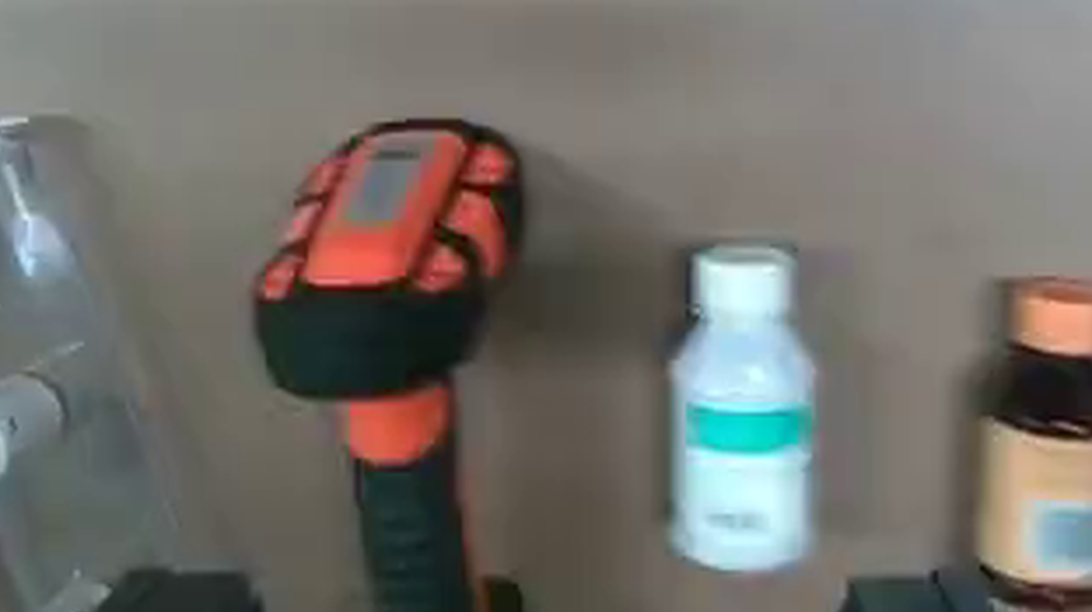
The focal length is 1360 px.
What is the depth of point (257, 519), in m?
0.501
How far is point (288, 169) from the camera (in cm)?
47.3
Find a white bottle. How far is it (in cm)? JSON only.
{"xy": [743, 375], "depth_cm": 42.3}
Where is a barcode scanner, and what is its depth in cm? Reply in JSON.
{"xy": [400, 243], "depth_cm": 39.8}
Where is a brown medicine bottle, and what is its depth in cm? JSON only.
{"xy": [1055, 417], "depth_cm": 41.5}
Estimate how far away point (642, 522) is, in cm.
47.9
